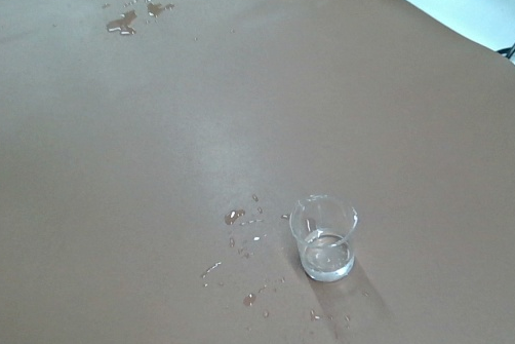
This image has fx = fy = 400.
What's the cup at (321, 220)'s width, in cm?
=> 4.8 centimeters
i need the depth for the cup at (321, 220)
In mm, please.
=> 365 millimeters
